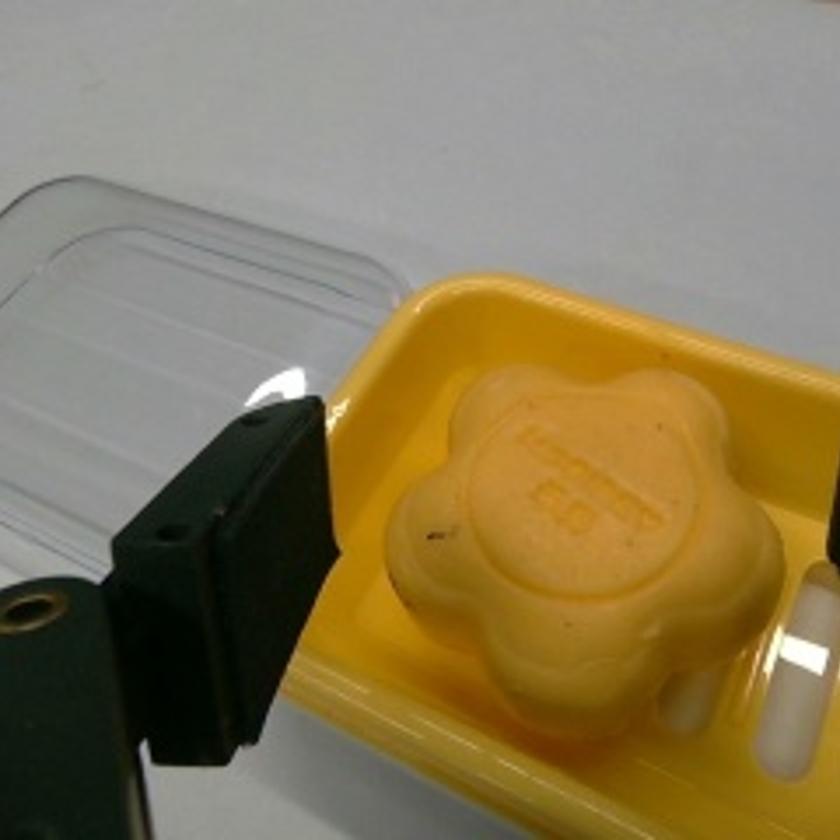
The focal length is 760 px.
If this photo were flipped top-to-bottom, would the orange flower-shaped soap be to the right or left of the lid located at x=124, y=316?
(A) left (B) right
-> B
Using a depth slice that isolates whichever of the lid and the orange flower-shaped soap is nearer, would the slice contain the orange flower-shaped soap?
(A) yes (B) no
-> A
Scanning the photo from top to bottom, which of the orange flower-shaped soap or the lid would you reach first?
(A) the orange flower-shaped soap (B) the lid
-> B
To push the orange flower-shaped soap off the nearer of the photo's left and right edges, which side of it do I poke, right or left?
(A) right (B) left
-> B
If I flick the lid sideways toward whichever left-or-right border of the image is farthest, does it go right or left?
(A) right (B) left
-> A
